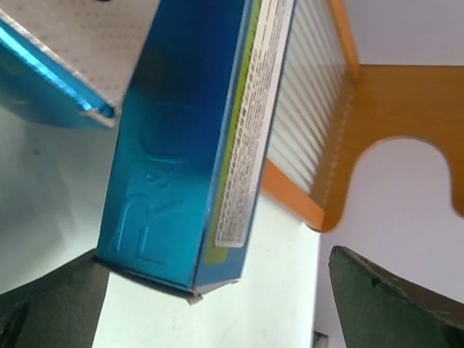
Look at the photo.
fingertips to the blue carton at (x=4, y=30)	10.5 cm
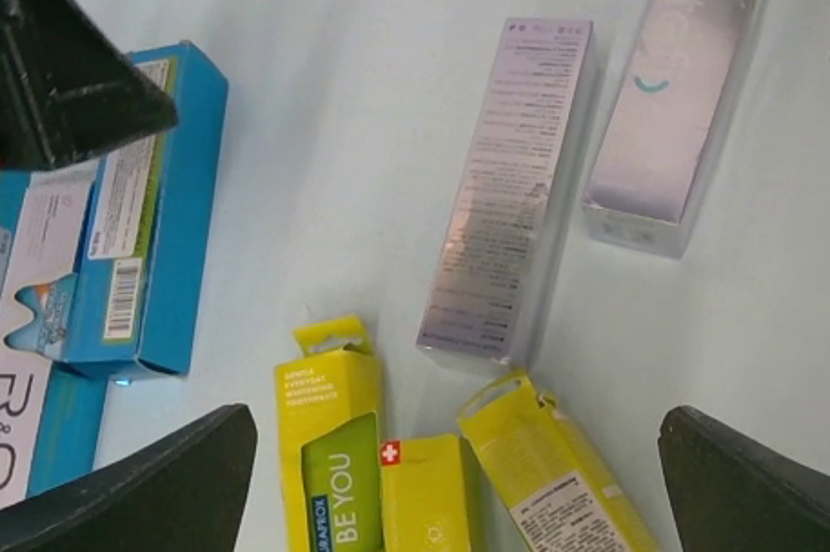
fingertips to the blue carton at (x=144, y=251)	27.8 cm
